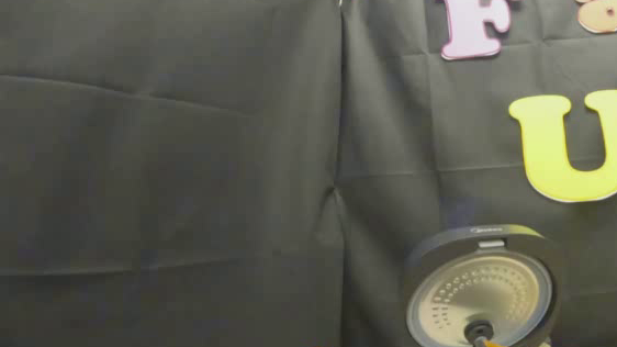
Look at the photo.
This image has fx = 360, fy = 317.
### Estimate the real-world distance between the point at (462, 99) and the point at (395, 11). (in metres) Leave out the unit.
0.489

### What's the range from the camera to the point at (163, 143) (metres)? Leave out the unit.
0.730

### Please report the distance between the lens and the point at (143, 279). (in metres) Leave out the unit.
0.637

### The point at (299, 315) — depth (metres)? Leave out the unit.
0.875

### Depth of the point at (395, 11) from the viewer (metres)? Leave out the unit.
1.108

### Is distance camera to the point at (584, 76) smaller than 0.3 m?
no

